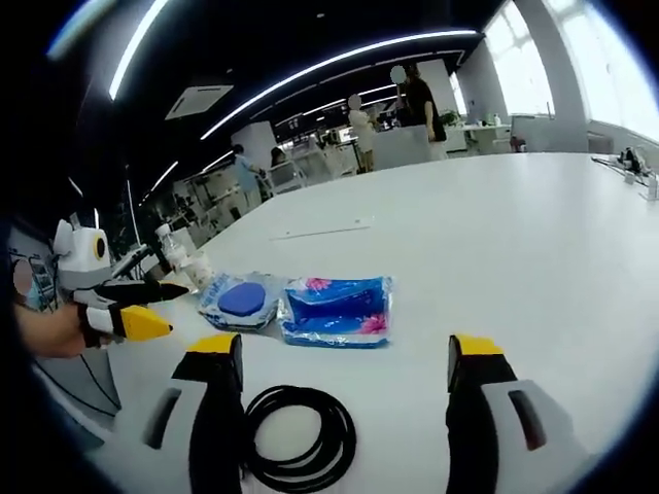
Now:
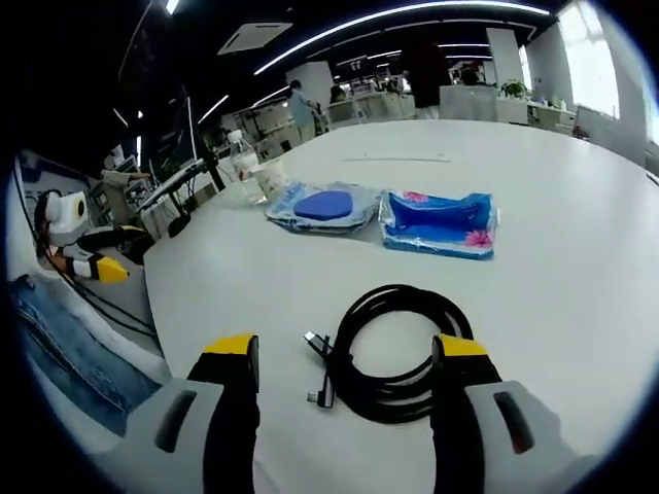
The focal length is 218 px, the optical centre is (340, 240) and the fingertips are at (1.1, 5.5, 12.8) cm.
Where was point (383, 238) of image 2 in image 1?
[283, 335]
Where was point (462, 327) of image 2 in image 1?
[347, 420]
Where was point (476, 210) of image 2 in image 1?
[370, 295]
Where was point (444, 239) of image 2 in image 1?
[340, 330]
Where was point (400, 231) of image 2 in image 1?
[299, 325]
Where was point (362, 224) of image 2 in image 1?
[265, 323]
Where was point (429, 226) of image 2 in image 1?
[327, 317]
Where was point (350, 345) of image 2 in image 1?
[254, 435]
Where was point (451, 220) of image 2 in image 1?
[349, 307]
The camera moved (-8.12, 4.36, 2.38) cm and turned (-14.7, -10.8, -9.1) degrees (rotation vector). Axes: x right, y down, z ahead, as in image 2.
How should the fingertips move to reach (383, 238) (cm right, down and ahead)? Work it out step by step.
Same point in image 1: (283, 335)
Lens distortion: too large to triangulate
Estimated depth ~ 24.4 cm
Right of the camera = (x - centre x) * depth / focal length = (383 - 340) * 24.4 / 218 = 4.8 cm
Down from the camera = (y - centre y) * depth / focal length = (238 - 240) * 24.4 / 218 = -0.2 cm
Offset = (right, down, depth) - fingertips = (4.8, -0.2, 24.4) - (1.1, 5.5, 12.8) = (3.7, -5.7, 11.6) cm
Would closing now pinch that exact spot? no
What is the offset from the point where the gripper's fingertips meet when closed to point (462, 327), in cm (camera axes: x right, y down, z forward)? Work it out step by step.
Same point in image 1: (347, 420)
Lens distortion: too large to triangulate
Estimated depth ~ 13.4 cm
Right of the camera ~ 9.1 cm
Down from the camera ~ 6.5 cm
Offset = (right, down, depth) - fingertips = (9.1, 6.5, 13.4) - (1.1, 5.5, 12.8) = (8.0, 1.0, 0.6) cm
Would closing now pinch that exact spot? no
